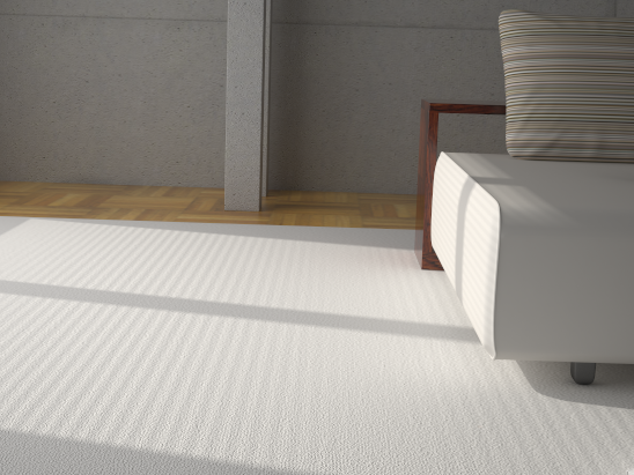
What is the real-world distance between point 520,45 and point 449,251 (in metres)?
1.04

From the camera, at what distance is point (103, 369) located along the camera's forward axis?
115 inches

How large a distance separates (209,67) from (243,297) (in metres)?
3.14

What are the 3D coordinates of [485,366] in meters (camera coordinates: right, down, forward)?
(0.50, 0.39, 3.06)

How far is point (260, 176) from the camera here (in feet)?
19.2

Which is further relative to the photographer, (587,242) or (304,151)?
(304,151)

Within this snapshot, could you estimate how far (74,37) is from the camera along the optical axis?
6610mm

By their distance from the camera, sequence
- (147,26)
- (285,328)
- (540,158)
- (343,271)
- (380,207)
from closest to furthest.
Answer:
(285,328), (540,158), (343,271), (380,207), (147,26)

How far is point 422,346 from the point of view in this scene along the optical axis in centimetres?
326

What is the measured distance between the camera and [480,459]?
7.75 ft

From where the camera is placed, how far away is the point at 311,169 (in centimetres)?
674

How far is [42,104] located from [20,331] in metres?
3.70

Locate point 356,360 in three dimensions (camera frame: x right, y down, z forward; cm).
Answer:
(12, 37, 309)

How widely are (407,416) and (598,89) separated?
193 centimetres

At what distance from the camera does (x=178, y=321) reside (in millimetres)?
3455

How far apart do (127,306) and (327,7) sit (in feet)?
11.4

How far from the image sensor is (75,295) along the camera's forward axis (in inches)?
149

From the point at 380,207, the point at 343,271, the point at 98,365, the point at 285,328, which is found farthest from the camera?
the point at 380,207

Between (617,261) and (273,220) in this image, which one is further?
(273,220)

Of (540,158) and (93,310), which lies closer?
(93,310)

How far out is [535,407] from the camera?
8.93 feet

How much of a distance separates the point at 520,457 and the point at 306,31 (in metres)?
4.62

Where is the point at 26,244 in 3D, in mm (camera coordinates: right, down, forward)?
(-1331, 31, 4686)
